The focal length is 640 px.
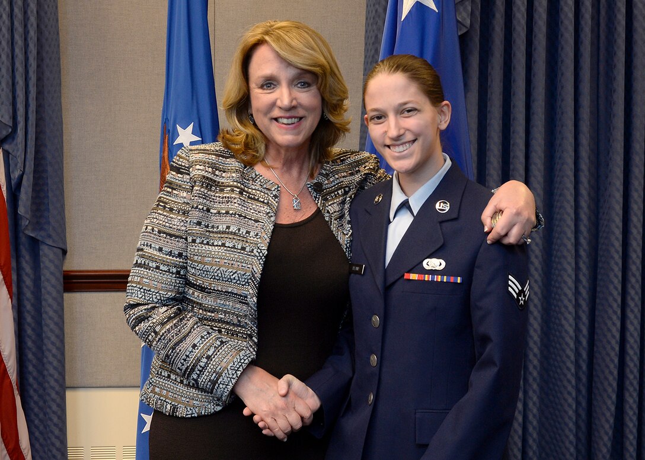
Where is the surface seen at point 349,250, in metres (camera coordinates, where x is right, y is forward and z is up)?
(0.07, 1.62, -0.05)

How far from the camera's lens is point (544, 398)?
9.42 feet

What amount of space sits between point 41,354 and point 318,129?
1.69 meters

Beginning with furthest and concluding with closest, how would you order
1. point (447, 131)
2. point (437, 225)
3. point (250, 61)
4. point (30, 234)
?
point (30, 234)
point (447, 131)
point (250, 61)
point (437, 225)

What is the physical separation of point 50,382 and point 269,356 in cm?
152

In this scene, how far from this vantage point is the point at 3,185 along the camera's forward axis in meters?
2.57

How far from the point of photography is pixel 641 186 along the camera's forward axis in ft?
9.36

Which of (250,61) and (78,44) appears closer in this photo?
(250,61)

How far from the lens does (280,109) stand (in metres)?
1.63

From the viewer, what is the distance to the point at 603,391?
285 cm

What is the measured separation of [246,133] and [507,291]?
0.83m

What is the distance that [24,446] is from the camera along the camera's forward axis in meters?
2.60

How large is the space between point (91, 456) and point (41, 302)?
0.78 meters

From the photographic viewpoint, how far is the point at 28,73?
2.57m

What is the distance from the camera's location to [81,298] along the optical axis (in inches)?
115

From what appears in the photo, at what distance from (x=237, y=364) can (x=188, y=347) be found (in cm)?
12

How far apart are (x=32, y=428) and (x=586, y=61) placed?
283 cm

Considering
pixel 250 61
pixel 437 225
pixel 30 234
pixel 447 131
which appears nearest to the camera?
pixel 437 225

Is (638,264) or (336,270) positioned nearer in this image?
(336,270)

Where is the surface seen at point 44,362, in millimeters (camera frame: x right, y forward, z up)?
(-1164, 2686, -557)

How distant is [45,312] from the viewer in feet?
8.76

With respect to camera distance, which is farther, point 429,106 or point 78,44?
point 78,44

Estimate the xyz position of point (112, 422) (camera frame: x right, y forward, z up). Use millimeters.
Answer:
(-959, 2924, -879)
